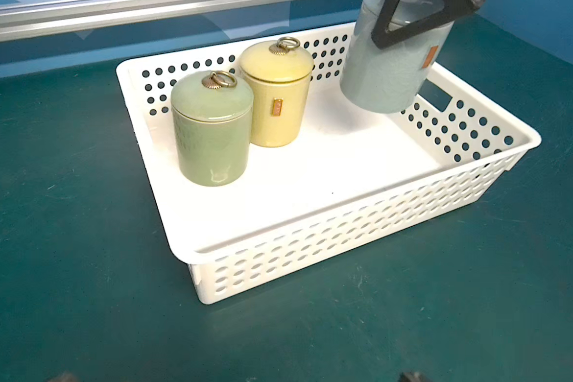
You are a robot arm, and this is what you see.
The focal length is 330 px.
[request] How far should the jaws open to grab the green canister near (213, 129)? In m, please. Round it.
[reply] Roughly 0.07 m.
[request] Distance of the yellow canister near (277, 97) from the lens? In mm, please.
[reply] Roughly 343 mm.
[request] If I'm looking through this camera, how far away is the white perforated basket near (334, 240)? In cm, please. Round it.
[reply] Roughly 27 cm.
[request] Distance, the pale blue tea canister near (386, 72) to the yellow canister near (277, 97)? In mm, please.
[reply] Roughly 104 mm.
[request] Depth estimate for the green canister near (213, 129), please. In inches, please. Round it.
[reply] Roughly 12 in.
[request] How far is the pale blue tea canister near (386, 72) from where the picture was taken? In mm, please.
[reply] Roughly 296 mm.
